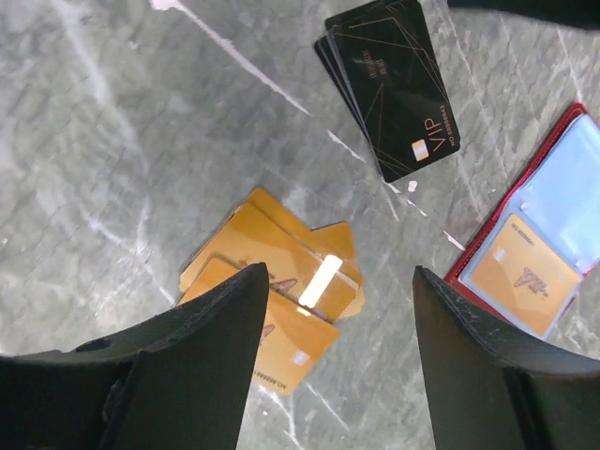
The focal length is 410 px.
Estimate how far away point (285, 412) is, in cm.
24.9
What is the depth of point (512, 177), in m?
0.273
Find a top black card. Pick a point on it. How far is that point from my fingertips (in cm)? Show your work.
Where the fingertips would meet: pixel (339, 275), depth ≈ 14.9 cm
Top black card: pixel (378, 37), depth ≈ 21.9 cm
Forward = object depth - fingertip depth = 21.9 - 14.9 = 7.0 cm
Right of the fingertips ≈ 1.8 cm
Down from the fingertips ≈ -12.1 cm
Distance = √(forward² + right² + down²) = √(7.0² + 1.8² + (-12.1)²) = 14.1 cm
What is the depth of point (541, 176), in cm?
26.9
